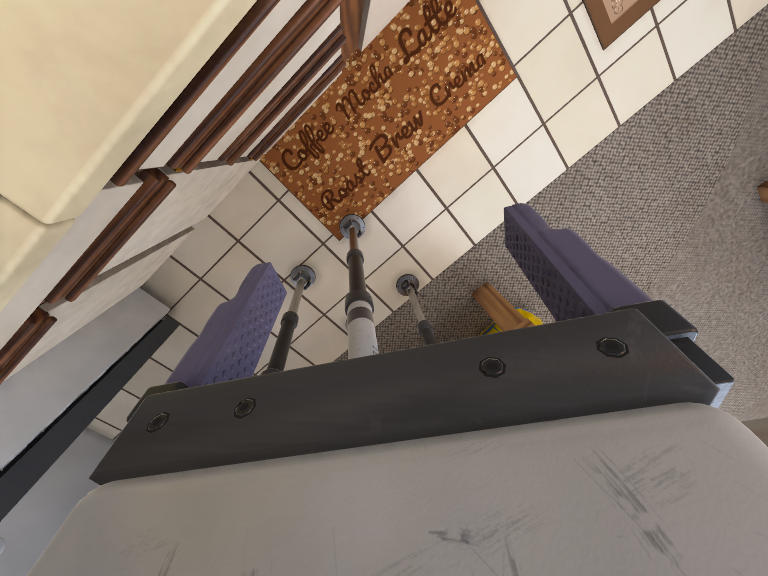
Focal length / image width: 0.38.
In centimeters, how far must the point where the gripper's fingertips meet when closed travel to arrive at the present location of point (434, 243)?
114.8

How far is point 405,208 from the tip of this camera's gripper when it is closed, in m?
1.088

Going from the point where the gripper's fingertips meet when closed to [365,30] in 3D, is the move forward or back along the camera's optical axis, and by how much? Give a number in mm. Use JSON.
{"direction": "forward", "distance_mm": 575}

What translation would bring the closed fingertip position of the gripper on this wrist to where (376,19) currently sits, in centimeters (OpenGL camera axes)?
(-1.8, 60.3, -57.4)

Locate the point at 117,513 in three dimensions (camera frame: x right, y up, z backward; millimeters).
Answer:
(-45, -38, -53)

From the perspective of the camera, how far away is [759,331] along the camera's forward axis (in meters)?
1.682

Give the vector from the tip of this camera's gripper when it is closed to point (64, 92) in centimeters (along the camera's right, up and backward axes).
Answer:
(-23.3, 12.5, -7.7)

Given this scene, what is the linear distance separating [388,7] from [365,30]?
2.93 inches

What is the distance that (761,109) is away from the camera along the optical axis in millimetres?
1195

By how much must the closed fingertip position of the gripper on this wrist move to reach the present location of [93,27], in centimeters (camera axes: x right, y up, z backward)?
(-20.0, 16.2, -6.4)

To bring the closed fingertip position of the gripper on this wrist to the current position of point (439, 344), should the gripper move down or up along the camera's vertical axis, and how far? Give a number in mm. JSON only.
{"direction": "down", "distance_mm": 29}

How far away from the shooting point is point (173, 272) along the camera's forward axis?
3.935 feet

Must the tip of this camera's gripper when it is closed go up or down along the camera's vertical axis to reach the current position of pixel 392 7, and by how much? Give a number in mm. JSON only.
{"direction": "up", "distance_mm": 659}

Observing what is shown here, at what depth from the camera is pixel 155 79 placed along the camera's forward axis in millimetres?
232

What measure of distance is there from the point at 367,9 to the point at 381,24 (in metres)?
0.237

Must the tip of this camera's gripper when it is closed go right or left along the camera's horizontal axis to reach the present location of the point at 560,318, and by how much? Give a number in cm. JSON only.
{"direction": "right", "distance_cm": 5.5}

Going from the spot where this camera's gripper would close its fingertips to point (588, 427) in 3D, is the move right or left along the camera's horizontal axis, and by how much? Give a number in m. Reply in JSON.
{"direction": "right", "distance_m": 0.029}

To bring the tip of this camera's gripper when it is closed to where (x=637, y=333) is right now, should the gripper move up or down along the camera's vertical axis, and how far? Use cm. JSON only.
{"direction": "down", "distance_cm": 2.5}

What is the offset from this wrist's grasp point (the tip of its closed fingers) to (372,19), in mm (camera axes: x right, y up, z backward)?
(-26, 577, -544)
